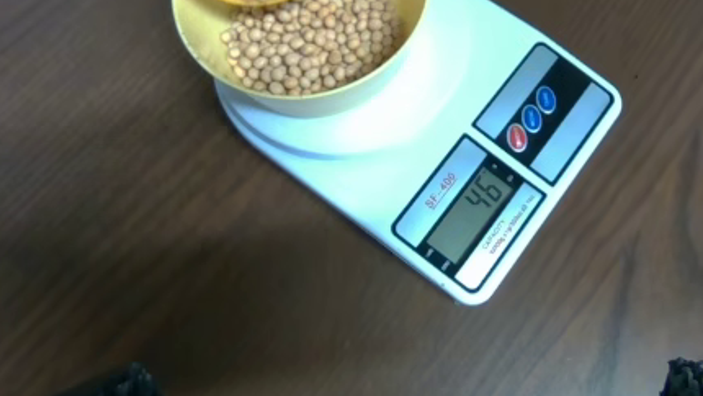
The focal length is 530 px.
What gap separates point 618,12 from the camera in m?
0.322

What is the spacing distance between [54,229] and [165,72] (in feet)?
0.363

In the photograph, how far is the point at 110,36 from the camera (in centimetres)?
35.3

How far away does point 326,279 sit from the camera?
288 mm

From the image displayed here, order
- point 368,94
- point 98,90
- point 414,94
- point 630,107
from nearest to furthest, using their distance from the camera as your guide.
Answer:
point 368,94 < point 414,94 < point 630,107 < point 98,90

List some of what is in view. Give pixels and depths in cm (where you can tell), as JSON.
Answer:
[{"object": "display", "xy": [476, 208], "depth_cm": 27.3}, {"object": "bowl", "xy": [407, 5]}]

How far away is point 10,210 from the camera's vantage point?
1.056ft

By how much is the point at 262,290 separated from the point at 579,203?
0.180 metres

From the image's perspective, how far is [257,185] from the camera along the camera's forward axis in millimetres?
310

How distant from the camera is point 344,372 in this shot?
271 millimetres

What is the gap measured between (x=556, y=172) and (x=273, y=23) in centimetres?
17.0

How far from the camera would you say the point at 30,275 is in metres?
0.308

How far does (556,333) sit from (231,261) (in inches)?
7.00

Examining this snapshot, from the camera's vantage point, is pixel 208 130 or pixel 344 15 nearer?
pixel 344 15

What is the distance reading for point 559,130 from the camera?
0.283 m

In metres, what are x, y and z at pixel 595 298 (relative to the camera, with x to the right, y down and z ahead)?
(0.130, 0.053, 0.268)

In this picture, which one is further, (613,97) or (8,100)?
(8,100)

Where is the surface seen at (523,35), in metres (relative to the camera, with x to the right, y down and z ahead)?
(0.099, -0.094, 0.298)
